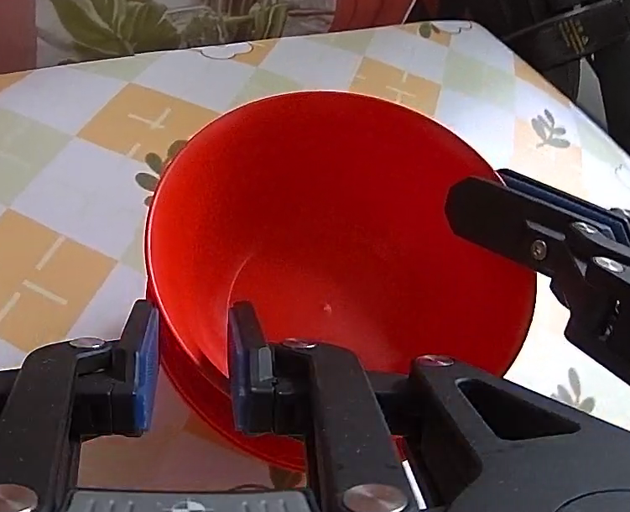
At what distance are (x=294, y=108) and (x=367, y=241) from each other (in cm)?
5.5

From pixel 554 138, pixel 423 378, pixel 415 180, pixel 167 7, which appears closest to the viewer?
pixel 423 378

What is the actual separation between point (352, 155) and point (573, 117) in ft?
1.03

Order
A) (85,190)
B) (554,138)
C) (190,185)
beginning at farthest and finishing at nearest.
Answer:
(554,138), (85,190), (190,185)

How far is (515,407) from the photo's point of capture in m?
0.09

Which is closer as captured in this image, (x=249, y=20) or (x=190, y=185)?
(x=190, y=185)

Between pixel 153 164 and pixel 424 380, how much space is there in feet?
0.74

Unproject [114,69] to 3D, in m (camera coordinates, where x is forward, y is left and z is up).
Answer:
(0.332, 0.112, 0.105)

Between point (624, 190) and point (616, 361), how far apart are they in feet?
1.07

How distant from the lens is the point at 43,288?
0.775 feet

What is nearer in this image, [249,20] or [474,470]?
[474,470]

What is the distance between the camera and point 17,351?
21.8 cm

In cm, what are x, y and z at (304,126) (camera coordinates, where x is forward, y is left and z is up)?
(19.5, 0.3, 4.1)

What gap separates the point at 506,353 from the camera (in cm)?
17.5

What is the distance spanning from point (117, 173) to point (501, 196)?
0.18m

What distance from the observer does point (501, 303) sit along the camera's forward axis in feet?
0.61

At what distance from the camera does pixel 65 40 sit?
431 millimetres

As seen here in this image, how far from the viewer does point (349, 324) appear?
0.21 m

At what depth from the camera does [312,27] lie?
573 mm

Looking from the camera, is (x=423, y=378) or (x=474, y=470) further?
(x=423, y=378)

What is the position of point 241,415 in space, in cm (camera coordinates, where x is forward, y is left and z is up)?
(10.9, 1.2, -2.8)

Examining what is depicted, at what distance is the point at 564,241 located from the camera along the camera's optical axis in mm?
158

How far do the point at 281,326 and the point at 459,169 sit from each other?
0.08 m
